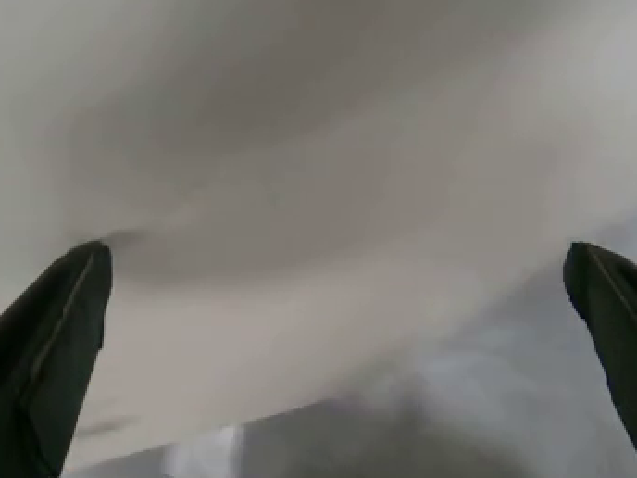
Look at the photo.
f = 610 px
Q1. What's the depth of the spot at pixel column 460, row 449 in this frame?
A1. 681 millimeters

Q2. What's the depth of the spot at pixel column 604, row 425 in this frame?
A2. 625 millimeters

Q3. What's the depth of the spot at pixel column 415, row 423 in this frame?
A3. 707 millimeters

